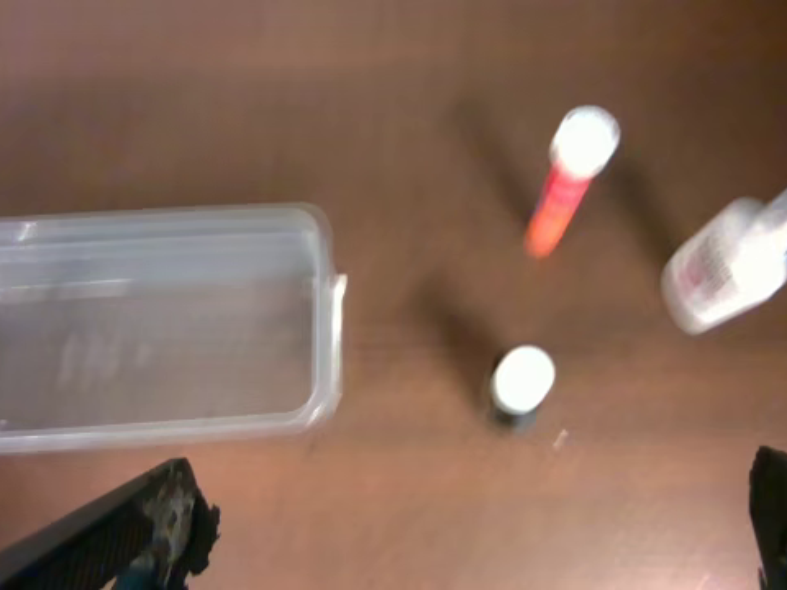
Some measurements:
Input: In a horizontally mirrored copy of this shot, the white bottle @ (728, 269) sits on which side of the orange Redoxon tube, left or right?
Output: left
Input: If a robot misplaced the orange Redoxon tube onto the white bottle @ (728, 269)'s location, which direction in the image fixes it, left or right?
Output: left
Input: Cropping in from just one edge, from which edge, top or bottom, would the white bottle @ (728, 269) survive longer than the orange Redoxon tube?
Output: top
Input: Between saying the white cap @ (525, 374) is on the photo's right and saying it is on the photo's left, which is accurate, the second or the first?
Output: the first
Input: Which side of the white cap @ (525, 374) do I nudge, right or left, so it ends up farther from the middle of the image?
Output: left
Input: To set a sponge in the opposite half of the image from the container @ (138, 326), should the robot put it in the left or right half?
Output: right
